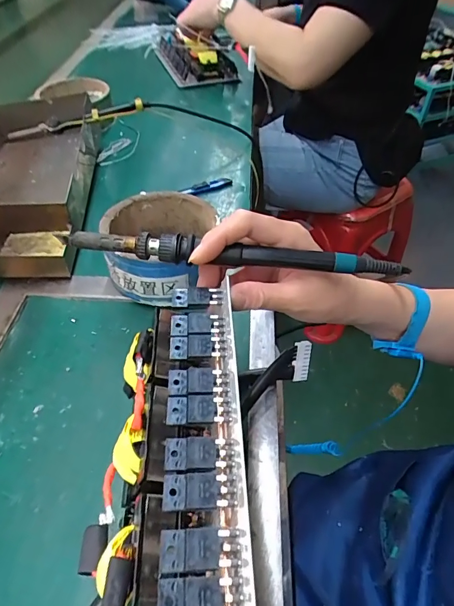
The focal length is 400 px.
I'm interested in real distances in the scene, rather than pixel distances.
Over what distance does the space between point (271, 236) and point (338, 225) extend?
885mm

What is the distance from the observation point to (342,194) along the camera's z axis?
0.98m

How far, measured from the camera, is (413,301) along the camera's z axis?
1.095 feet

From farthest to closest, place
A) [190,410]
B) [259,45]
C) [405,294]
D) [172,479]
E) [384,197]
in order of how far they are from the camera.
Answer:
[384,197] > [259,45] > [405,294] > [190,410] > [172,479]

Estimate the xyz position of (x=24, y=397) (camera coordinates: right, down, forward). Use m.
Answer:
(-0.180, 0.084, 0.353)

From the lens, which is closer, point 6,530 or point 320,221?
point 6,530

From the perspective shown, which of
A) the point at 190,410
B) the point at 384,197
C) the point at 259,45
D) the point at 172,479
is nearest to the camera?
the point at 172,479

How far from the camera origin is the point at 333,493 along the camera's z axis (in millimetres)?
450

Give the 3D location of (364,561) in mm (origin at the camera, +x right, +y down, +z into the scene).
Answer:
(118, 223, 341)

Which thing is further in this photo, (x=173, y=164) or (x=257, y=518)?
(x=173, y=164)

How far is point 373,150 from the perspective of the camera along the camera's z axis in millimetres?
919

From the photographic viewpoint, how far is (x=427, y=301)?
1.113 ft

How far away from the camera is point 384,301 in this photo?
324mm

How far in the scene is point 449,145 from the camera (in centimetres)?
195.1

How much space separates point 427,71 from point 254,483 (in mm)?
2075

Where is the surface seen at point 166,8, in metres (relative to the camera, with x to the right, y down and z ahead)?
(-0.173, -0.836, 1.128)

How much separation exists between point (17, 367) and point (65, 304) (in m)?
0.08

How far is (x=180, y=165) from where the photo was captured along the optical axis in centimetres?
65.3

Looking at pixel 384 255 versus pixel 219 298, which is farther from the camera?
pixel 384 255

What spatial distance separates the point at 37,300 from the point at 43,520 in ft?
0.73

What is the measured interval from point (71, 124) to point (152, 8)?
871mm

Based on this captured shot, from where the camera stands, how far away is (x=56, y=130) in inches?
21.69

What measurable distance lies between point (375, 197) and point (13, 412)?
95.2 centimetres
